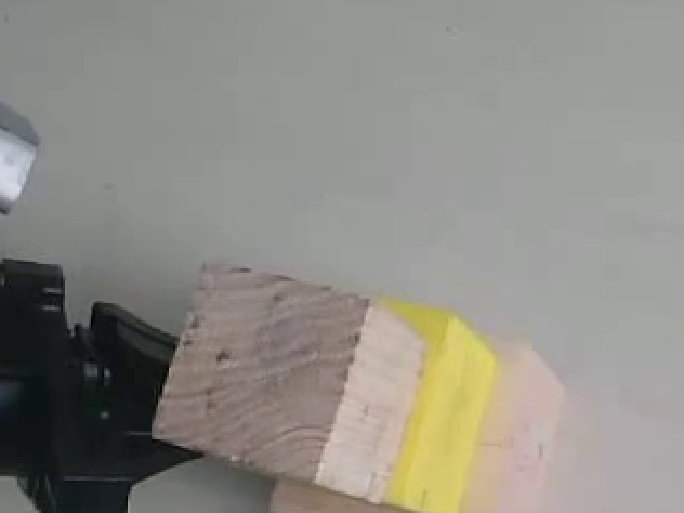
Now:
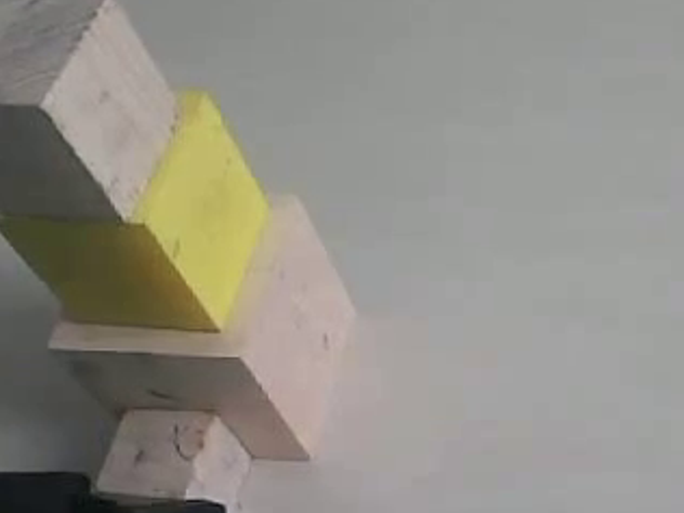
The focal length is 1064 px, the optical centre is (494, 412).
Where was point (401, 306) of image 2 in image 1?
[611, 382]
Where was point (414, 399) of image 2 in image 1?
[629, 506]
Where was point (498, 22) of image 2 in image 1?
out of view
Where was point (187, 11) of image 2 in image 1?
out of view
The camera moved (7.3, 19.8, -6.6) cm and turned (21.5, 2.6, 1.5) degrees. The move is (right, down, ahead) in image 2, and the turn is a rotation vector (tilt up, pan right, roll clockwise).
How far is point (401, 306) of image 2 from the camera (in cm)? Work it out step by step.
In image 1: (611, 382)
Lens distortion: small
With the camera's turn undone = (611, 382) rotated by (-21.5, -2.6, -1.5) degrees = (572, 793)
Parallax in y = 793 - 306 = 487 px
Pixels from centre = 793 - 412 = 381 px
Depth = (focal length * move down - pixels from centre * move ahead) / parallax = (1064 * 19.8 - 381 * (-6.6)) / 487 = (21067.2 - (-2514.6)) / 487 = 23581.8 / 487 = 48.4 cm
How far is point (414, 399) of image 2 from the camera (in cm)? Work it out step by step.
In image 1: (629, 506)
Lens distortion: small
With the camera's turn undone = (629, 506) rotated by (-21.5, -2.6, -1.5) degrees = (600, 938)
Parallax in y = 938 - 399 = 539 px
Pixels from centre = 938 - 412 = 526 px
Depth = (focal length * move down - pixels from centre * move ahead) / parallax = (1064 * 19.8 - 526 * (-6.6)) / 539 = (21067.2 - (-3471.6)) / 539 = 24538.8 / 539 = 45.5 cm
